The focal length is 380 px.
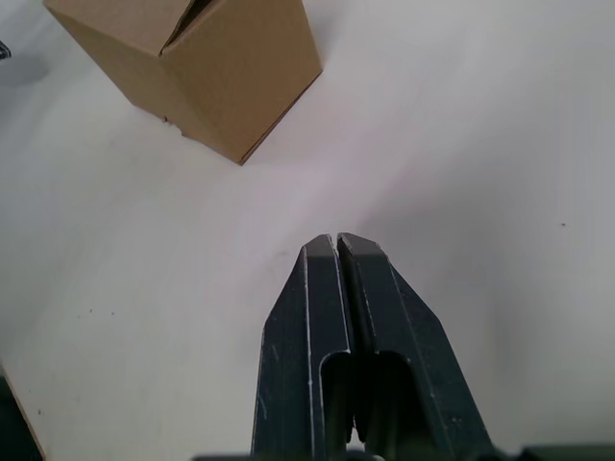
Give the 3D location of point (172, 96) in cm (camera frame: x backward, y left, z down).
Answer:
(-15.6, 5.7, -5.5)

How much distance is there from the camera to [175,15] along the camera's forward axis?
0.132m

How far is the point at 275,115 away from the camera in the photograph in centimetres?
18.0

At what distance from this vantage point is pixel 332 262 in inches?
2.98

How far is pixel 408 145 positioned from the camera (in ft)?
0.506

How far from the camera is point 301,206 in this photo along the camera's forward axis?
16.0 centimetres

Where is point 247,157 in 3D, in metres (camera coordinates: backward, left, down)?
(-0.182, 0.030, -0.034)

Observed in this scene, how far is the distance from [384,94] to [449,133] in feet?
0.119

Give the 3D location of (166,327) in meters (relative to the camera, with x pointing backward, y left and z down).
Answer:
(-0.158, 0.060, 0.042)

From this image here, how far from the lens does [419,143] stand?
6.02 inches

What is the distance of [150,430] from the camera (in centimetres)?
14.2

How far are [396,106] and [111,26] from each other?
12.0 cm

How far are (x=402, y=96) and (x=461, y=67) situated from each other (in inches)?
1.08

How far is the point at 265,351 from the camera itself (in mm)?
61

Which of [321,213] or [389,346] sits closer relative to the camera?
[389,346]

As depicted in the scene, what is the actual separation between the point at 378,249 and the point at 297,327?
0.084 ft

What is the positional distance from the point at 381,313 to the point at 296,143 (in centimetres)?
12.5

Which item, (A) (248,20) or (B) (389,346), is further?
(A) (248,20)

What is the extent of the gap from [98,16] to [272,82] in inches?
2.95

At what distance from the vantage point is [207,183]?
0.604ft

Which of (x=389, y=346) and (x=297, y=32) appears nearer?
(x=389, y=346)
